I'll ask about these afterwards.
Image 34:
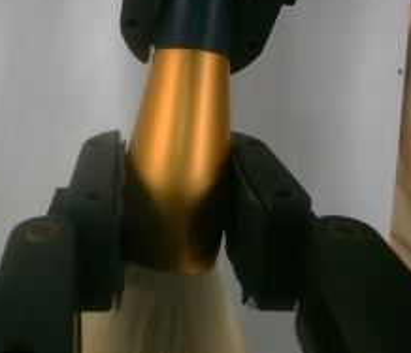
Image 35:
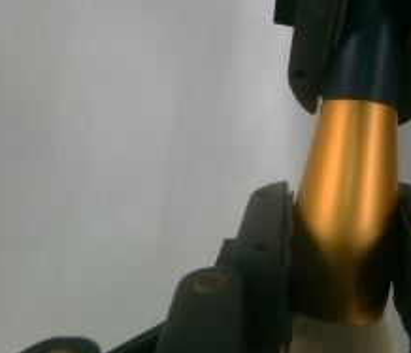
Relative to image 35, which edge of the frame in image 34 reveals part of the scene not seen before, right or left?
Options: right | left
right

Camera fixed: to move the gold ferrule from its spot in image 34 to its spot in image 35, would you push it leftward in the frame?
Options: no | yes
no

